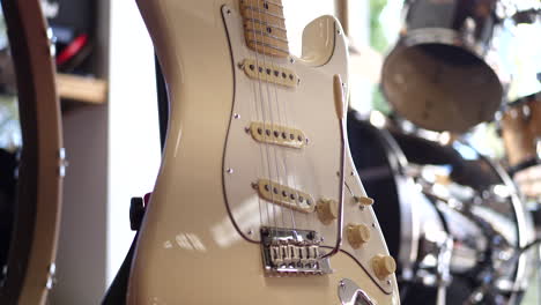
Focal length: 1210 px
Prompt: Estimate the camera's range to the surface at column 259, row 28.
Response: roughly 126.5 centimetres

Prompt: distance from camera to the white pickguard?
Response: roughly 123.5 centimetres

Prompt: How far away does the single-coil pickup @ column 284, row 195 sit from the point where this was shot?
Response: roughly 120.5 centimetres

Prompt: Camera-to-chrome bridge @ column 293, row 252 range?
Response: roughly 117.8 centimetres

